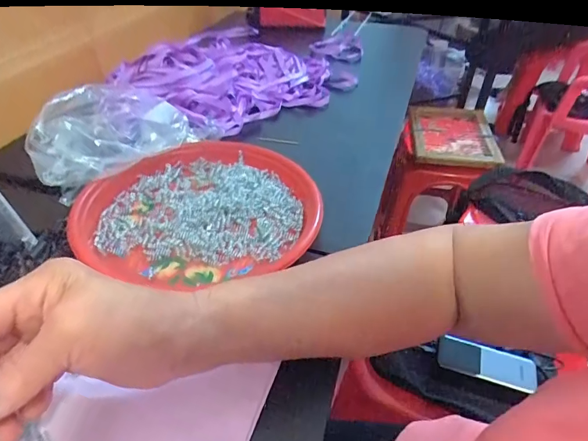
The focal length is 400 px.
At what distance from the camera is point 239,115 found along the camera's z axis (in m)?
0.580

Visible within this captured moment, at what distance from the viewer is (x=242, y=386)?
27.2 centimetres

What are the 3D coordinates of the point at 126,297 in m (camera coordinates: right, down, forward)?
(-0.092, 0.043, 0.221)

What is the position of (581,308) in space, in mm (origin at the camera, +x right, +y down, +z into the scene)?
(164, 50, 230)

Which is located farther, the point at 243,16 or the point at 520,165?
the point at 520,165

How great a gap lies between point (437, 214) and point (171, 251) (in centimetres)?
141.2

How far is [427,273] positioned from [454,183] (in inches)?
37.60

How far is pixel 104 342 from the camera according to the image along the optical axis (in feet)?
0.683

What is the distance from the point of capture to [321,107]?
2.105ft

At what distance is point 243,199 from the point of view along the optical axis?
1.400 feet

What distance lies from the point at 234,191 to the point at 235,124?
174 mm

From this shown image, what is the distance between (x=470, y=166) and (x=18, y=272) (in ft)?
3.644

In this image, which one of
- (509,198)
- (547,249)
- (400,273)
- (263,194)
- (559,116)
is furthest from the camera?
(559,116)

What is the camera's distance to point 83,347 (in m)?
0.204

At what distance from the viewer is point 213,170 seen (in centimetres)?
47.8

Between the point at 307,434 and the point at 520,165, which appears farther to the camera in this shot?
the point at 520,165

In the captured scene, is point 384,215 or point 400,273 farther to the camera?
point 384,215

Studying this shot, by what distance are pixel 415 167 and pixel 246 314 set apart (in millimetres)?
931

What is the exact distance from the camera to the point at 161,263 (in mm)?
368

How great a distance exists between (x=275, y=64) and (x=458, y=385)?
549 mm

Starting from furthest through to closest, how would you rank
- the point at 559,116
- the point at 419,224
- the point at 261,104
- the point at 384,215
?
the point at 559,116, the point at 419,224, the point at 384,215, the point at 261,104

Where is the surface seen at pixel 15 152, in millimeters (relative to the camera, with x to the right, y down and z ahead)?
(-303, -74, 440)

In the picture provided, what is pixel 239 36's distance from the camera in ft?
2.991
